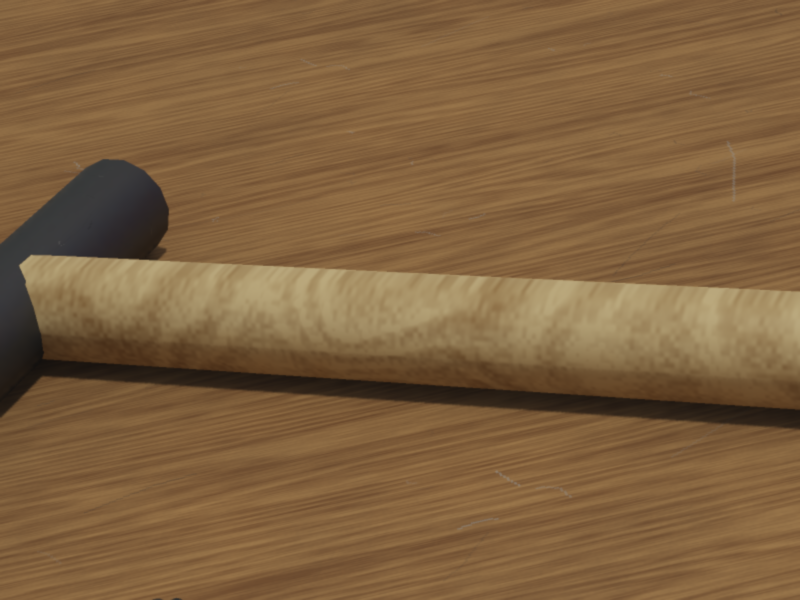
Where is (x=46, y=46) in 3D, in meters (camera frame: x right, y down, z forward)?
(-0.113, -0.081, 0.805)

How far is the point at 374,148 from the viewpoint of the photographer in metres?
0.693

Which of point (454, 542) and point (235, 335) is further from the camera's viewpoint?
point (235, 335)

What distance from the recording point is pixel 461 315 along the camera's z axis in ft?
1.793

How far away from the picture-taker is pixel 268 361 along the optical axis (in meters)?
0.568

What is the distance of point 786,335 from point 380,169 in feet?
0.612

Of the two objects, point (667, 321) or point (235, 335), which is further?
point (235, 335)

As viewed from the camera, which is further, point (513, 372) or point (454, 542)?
point (513, 372)

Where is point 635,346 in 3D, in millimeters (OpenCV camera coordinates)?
(49, 10, 530)

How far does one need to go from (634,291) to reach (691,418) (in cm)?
3.0

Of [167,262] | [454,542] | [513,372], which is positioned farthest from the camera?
[167,262]

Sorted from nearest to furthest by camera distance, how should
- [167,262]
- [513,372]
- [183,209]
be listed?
1. [513,372]
2. [167,262]
3. [183,209]

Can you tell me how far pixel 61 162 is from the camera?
716 millimetres

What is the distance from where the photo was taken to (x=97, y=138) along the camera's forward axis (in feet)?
2.390

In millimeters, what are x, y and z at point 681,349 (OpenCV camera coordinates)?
(59, 10, 526)

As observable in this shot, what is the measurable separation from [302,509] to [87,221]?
0.123 meters

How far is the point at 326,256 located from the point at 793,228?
0.116 m

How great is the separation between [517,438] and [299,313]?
0.058m

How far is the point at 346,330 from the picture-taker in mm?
556

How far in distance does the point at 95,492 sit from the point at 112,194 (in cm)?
10.7

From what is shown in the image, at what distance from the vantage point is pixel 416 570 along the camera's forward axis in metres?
0.499

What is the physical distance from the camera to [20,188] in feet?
2.306

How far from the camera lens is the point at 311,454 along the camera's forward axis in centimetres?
54.6
